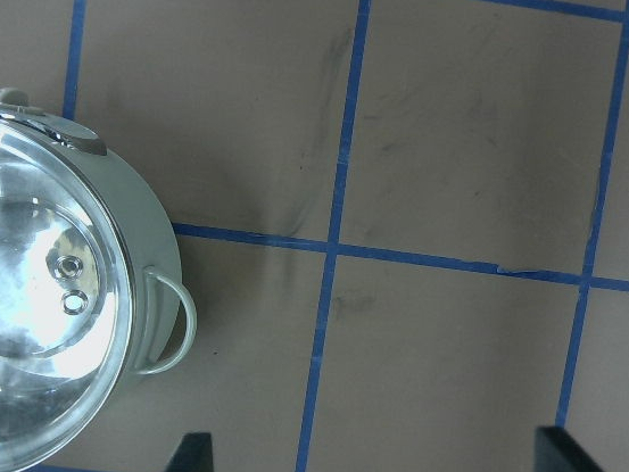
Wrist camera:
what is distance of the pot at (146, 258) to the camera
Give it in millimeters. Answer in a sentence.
Relative to the camera, the pot at (146, 258) sits at a depth of 366 millimeters.
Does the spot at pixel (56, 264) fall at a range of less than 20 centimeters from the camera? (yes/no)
No
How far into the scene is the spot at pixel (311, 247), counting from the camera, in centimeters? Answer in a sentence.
Seen from the camera, the spot at pixel (311, 247) lies at a depth of 47.5 centimeters.
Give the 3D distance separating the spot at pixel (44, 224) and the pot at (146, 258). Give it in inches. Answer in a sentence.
As the crow flies, the spot at pixel (44, 224) to the pot at (146, 258) is 3.7 inches.
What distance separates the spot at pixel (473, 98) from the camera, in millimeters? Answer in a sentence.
The camera sees the spot at pixel (473, 98) at a depth of 465 millimeters.
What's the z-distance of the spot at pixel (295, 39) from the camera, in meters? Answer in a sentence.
The spot at pixel (295, 39) is at a depth of 0.461 meters.
